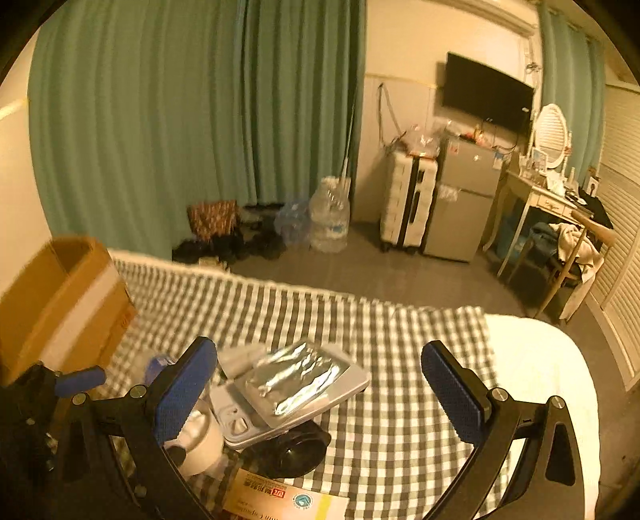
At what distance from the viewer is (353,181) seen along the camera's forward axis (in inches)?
67.12

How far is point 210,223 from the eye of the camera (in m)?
1.450

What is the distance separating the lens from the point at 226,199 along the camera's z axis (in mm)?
1705

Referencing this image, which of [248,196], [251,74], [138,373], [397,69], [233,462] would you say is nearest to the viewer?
[233,462]

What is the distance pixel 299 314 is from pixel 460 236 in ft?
4.559

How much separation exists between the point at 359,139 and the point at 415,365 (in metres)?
1.614

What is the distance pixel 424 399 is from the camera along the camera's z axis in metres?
0.240

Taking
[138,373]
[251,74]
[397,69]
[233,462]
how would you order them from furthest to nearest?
[251,74] → [397,69] → [138,373] → [233,462]

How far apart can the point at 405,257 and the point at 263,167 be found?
1262 millimetres

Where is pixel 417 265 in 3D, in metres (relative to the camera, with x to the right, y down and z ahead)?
(0.600, -0.022, 1.450)

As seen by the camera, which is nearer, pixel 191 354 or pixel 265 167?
pixel 191 354

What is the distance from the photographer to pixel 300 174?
1.802 metres

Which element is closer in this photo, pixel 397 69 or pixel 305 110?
pixel 397 69

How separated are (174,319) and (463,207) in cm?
147.2

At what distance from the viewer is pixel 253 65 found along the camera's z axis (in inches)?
51.47

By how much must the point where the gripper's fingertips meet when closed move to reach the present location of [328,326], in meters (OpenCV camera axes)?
(0.010, 0.040, 0.195)

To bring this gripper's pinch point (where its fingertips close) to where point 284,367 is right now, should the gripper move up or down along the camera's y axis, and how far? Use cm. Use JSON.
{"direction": "down", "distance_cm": 6.7}

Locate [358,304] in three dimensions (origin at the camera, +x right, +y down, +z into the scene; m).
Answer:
(0.054, 0.050, 0.343)

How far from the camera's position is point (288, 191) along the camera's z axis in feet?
6.249

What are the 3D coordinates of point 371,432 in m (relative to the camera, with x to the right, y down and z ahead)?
(0.054, 0.171, 0.213)

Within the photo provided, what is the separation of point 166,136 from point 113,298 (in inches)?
44.66

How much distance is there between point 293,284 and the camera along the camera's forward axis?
1.264m

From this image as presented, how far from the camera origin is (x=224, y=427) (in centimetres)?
18.8

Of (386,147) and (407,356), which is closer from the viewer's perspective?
(407,356)

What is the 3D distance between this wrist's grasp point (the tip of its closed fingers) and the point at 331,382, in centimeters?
13.3

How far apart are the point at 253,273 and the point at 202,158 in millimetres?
820

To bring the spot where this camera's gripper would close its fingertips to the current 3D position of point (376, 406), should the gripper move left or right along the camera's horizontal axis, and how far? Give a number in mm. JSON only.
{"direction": "right", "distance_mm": 61}
